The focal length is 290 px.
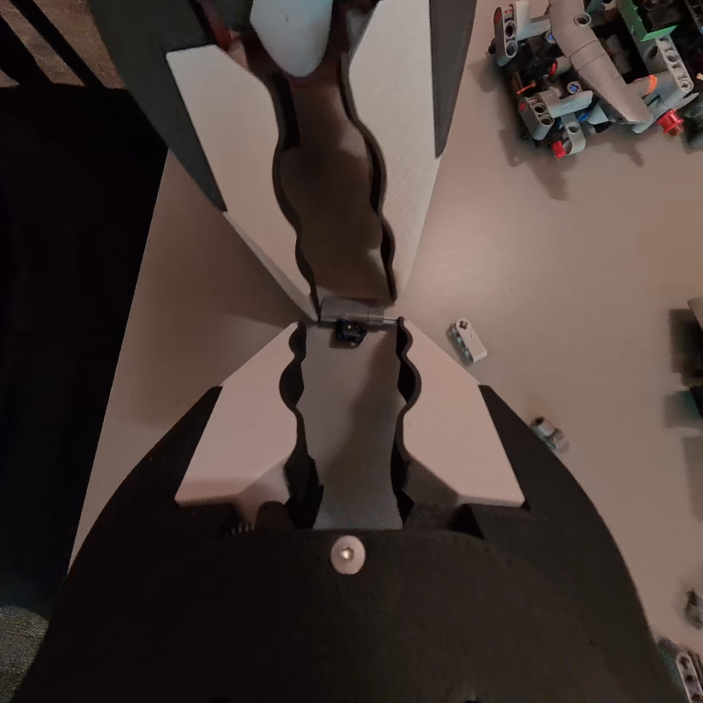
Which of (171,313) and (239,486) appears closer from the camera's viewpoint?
(239,486)

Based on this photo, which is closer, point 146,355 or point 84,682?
point 84,682

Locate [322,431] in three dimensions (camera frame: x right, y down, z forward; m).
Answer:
(-0.015, 0.041, 0.151)

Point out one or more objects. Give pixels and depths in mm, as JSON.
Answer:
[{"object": "big half-built model", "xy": [593, 72], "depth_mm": 136}]

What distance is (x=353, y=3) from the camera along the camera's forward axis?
87 millimetres

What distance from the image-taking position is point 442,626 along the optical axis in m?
0.042

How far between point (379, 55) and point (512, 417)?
4.29 inches

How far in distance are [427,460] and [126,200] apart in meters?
0.244

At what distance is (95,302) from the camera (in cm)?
18.0

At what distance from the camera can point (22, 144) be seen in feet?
0.628

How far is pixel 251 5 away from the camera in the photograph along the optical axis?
3.06 inches

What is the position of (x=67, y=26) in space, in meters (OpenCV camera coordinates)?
(-0.986, -1.128, 1.023)

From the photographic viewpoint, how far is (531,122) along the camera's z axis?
15.5cm

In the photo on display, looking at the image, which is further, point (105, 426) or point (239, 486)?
point (105, 426)

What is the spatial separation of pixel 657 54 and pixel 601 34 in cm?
3.9

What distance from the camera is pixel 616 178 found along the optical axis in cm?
16.9

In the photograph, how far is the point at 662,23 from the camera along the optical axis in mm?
140
